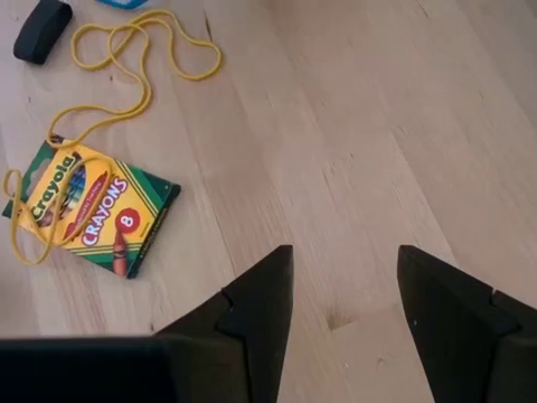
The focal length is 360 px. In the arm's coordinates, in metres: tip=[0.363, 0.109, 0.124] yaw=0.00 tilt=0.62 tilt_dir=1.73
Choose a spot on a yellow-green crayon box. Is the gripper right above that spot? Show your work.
Yellow-green crayon box: at (112, 242)
Where the gripper would land: (354, 280)
Gap right in the picture ≈ -0.165 m
Gap up in the picture ≈ 0.024 m
Picture right, in the arm's axes = (cos(yaw), sin(yaw)) = (cos(0.00), sin(0.00)) = (1.000, 0.000)
Picture up, in the arm's axes = (-sin(yaw), cos(yaw)) = (0.000, 1.000)
Move = gap right × picture right + gap up × picture up = -0.165 × (1.000, 0.000) + 0.024 × (0.000, 1.000) = (-0.165, 0.024) m
New position = tip + move = (0.363, 0.109) + (-0.165, 0.024) = (0.198, 0.133) m
Distance to move = √((-0.165)² + 0.024²) = 0.167 m
Lined up (within 0.02 m)? 0.167 ≥ 0.02, so no
